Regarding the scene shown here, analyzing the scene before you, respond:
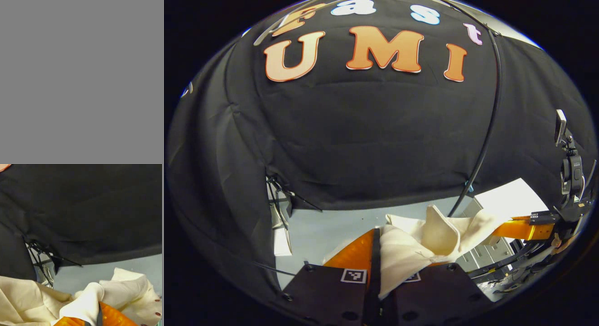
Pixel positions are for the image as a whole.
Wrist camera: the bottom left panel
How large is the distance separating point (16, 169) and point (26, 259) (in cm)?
77.1

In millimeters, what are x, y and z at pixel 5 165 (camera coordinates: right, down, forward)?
(-439, -494, 606)

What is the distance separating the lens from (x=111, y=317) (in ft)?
0.391

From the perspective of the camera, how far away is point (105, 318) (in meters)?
0.119

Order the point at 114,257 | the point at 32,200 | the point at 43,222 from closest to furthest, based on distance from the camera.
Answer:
the point at 32,200
the point at 43,222
the point at 114,257

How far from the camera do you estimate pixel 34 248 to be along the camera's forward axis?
1083 millimetres

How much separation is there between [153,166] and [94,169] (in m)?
0.297

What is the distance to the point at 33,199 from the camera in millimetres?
779

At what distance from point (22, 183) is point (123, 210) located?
1.980 feet

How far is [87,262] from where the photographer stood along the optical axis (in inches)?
46.61

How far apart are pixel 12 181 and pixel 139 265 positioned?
1.091 metres

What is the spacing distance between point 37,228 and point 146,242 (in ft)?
2.591

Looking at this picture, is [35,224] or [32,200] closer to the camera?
[32,200]

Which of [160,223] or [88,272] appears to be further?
[88,272]

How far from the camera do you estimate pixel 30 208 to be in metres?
0.834

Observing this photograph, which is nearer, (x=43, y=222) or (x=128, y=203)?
(x=128, y=203)

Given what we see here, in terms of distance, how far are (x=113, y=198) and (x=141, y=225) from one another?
27.9cm

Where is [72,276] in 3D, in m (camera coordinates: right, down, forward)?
(-0.073, 0.308, 1.201)

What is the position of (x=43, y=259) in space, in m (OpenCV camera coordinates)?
(-0.352, 0.158, 1.312)

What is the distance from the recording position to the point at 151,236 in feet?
2.971

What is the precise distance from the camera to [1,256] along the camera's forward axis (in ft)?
3.519

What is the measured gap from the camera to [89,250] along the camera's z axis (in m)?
1.093

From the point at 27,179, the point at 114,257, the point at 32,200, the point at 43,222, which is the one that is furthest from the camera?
the point at 114,257
